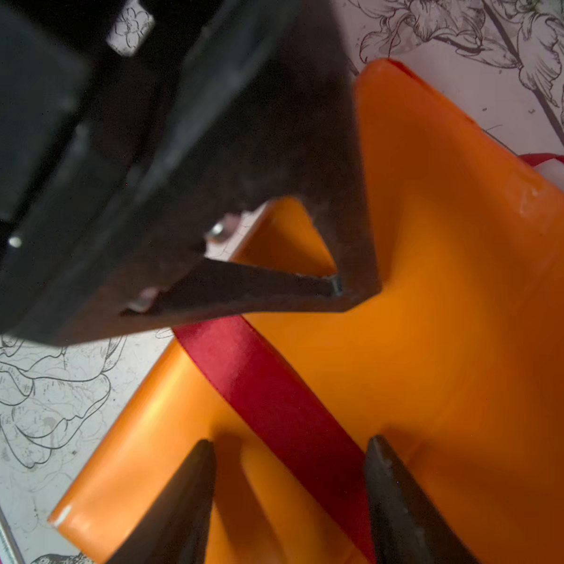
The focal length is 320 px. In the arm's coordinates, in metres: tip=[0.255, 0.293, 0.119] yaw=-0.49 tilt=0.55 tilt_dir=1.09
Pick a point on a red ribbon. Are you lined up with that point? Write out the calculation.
Red ribbon: pixel (267, 391)
Spot straight below the gripper: (292, 457)
Offset right in the picture ≈ -0.008 m
Offset up in the picture ≈ 0.019 m
Picture right, in the arm's axes = (cos(yaw), sin(yaw)) = (cos(-0.49), sin(-0.49)) = (0.882, -0.471)
Picture up, in the arm's axes = (-sin(yaw), cos(yaw)) = (0.471, 0.882)
Move = offset right × picture right + offset up × picture up = -0.008 × (0.882, -0.471) + 0.019 × (0.471, 0.882) = (0.002, 0.021) m
New position = tip + move = (0.255, 0.293) + (0.002, 0.021) = (0.257, 0.314) m
Distance to move = √(0.002² + 0.021²) = 0.021 m
Lined up (within 0.02 m)? 0.021 ≥ 0.02, so no
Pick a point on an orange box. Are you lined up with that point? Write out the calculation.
Orange box: pixel (505, 341)
Spot straight below the gripper: (292, 457)
Offset right in the picture ≈ 0.064 m
Offset up in the picture ≈ 0.032 m
Picture right, in the arm's axes = (cos(yaw), sin(yaw)) = (cos(-0.49), sin(-0.49)) = (0.882, -0.471)
Picture up, in the arm's axes = (-sin(yaw), cos(yaw)) = (0.471, 0.882)
Move = offset right × picture right + offset up × picture up = 0.064 × (0.882, -0.471) + 0.032 × (0.471, 0.882) = (0.072, -0.002) m
New position = tip + move = (0.255, 0.293) + (0.072, -0.002) = (0.327, 0.291) m
Distance to move = √(0.072² + (-0.002)²) = 0.072 m
Lined up (within 0.02 m)? 0.072 ≥ 0.02, so no
